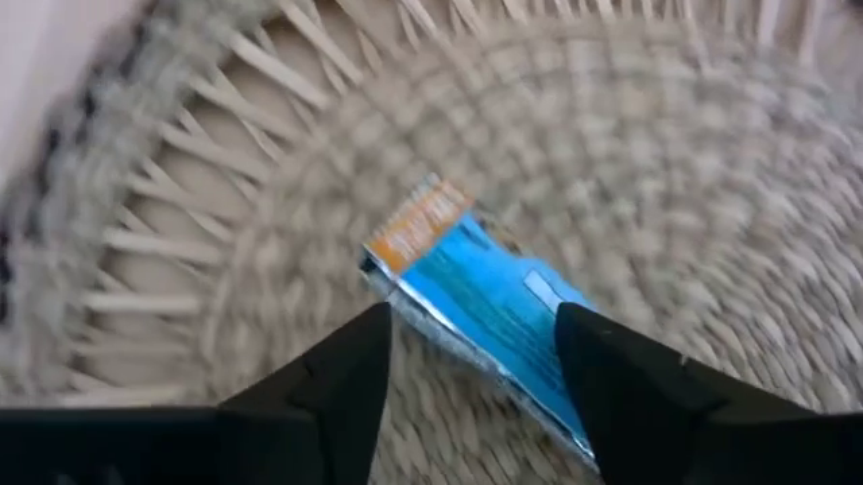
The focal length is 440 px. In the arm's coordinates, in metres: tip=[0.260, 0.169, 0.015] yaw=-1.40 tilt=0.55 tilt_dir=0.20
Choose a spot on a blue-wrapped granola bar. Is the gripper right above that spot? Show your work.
Blue-wrapped granola bar: pixel (492, 317)
Where the gripper would land: (476, 319)
Gap right in the image ≈ 0.004 m
Gap up in the image ≈ 0.001 m
Image right, in the arm's axes = (cos(yaw), sin(yaw)) = (cos(-1.40), sin(-1.40)) = (0.170, -0.985)
Image up, in the arm's axes = (-sin(yaw), cos(yaw)) = (0.985, 0.170)
Move = gap right × image right + gap up × image up = 0.004 × (0.170, -0.985) + 0.001 × (0.985, 0.170) = (0.002, -0.004) m
Goal = tip + move = (0.260, 0.169) + (0.002, -0.004) = (0.262, 0.165) m
Distance to move = √(0.002² + (-0.004)²) = 0.004 m
Lined up (within 0.02 m)? 0.004 < 0.02, so yes
